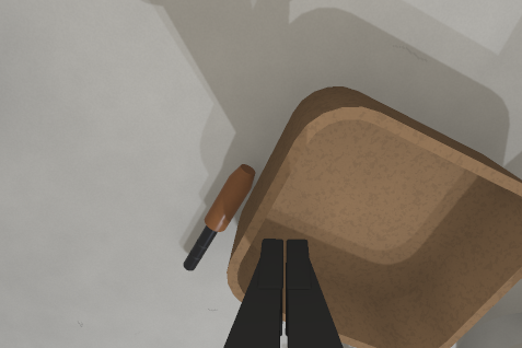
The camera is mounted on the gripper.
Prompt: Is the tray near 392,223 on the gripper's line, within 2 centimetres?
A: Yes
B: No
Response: B

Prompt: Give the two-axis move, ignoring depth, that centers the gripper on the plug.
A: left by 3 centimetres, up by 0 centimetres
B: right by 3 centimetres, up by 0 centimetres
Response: A

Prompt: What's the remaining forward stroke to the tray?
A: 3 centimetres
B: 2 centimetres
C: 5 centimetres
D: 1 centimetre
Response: A

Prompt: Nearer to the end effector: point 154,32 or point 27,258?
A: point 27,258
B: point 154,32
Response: B

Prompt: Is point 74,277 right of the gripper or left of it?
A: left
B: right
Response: A

